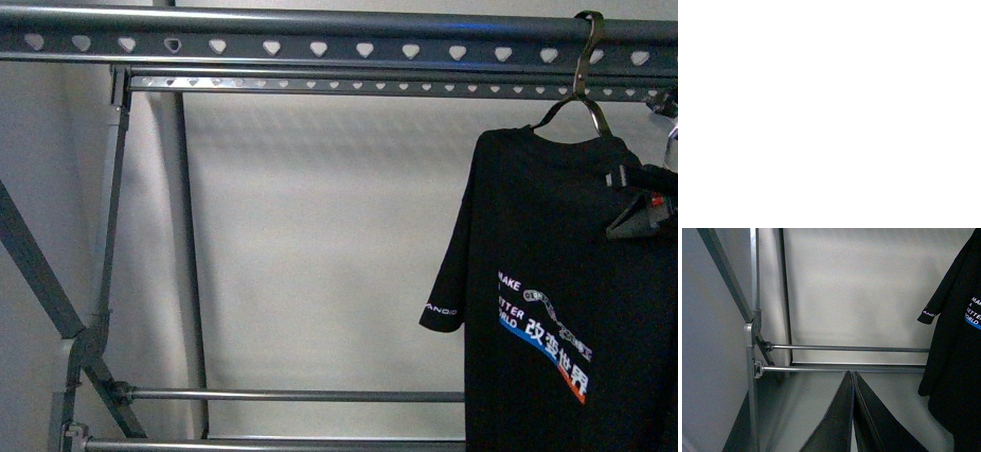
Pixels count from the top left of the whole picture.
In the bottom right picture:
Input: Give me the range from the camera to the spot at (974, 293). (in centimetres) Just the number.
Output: 65.7
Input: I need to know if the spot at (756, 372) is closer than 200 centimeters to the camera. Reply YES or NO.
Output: YES
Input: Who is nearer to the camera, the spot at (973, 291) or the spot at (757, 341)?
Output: spot at (973, 291)
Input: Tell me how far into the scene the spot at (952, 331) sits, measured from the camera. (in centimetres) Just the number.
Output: 75.0
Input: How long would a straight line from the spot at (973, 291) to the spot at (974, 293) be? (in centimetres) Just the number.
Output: 2.0
